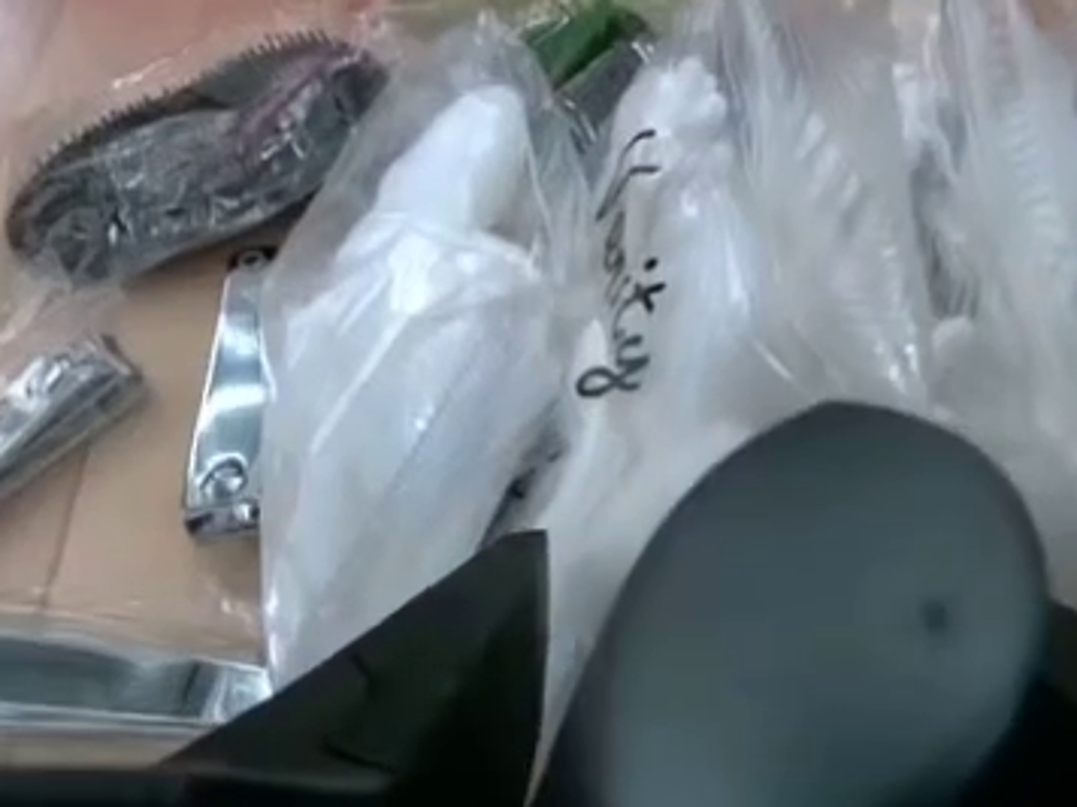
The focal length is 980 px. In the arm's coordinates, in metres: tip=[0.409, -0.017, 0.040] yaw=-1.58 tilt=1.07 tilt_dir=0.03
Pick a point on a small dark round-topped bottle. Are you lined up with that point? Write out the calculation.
Small dark round-topped bottle: pixel (821, 606)
Spot straight below the gripper: (719, 745)
Error right in the image ≈ 0.006 m
Error up in the image ≈ -0.022 m (measured parallel to the ground, though from here the point appears above the landing spot)
Image right, in the arm's axes = (cos(yaw), sin(yaw)) = (cos(-1.58), sin(-1.58)) = (-0.009, -1.000)
Image up, in the arm's axes = (-sin(yaw), cos(yaw)) = (1.000, -0.009)
Move = error right × image right + error up × image up = 0.006 × (-0.009, -1.000) + (-0.022) × (1.000, -0.009) = (-0.022, -0.006) m
New position = tip + move = (0.409, -0.017) + (-0.022, -0.006) = (0.387, -0.023) m
Length of the move = √((-0.022)² + (-0.006)²) = 0.023 m
Lined up (within 0.02 m)? 0.023 ≥ 0.02, so no
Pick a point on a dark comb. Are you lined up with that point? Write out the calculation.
Dark comb: pixel (173, 155)
Spot straight below the gripper: (719, 745)
Error right in the image ≈ -0.126 m
Error up in the image ≈ 0.146 m
Image right, in the arm's axes = (cos(yaw), sin(yaw)) = (cos(-1.58), sin(-1.58)) = (-0.009, -1.000)
Image up, in the arm's axes = (-sin(yaw), cos(yaw)) = (1.000, -0.009)
Move = error right × image right + error up × image up = -0.126 × (-0.009, -1.000) + 0.146 × (1.000, -0.009) = (0.147, 0.125) m
New position = tip + move = (0.409, -0.017) + (0.147, 0.125) = (0.556, 0.108) m
Length of the move = √(0.147² + 0.125²) = 0.193 m
Lined up (within 0.02 m)? 0.193 ≥ 0.02, so no
